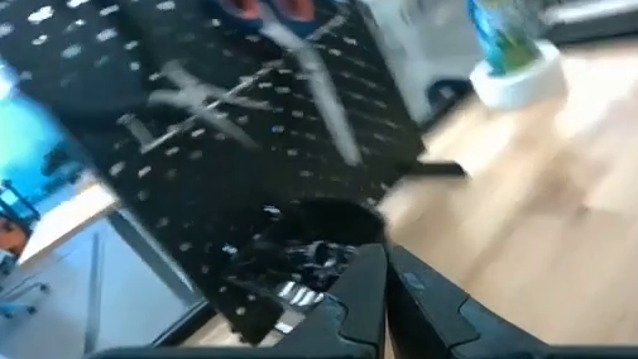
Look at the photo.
If you measured straight from point (x=567, y=44) to point (x=591, y=47) with a ruler, what would you get (mm)? Roughly is fine. 45
how about point (x=81, y=27), is it farther than 200 mm from the camera
Answer yes or no. Yes.
Range to point (x=207, y=15) (mm)? Roughly is fine. 325
